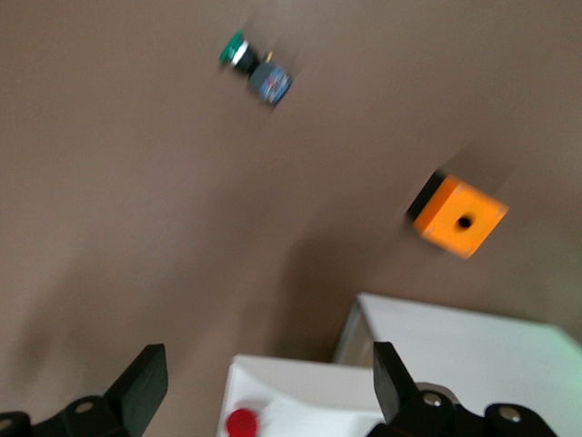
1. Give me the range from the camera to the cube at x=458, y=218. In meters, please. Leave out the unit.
0.445
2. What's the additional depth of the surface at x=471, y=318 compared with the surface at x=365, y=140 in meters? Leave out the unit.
0.104
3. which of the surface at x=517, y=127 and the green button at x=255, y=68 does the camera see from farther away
surface at x=517, y=127
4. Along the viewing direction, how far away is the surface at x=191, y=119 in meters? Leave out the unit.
0.422
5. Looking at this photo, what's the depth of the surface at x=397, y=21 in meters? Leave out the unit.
0.391
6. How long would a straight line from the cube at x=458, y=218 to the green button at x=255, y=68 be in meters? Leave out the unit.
0.306
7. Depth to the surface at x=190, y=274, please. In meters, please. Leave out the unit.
0.511
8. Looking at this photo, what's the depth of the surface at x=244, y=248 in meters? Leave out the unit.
0.499
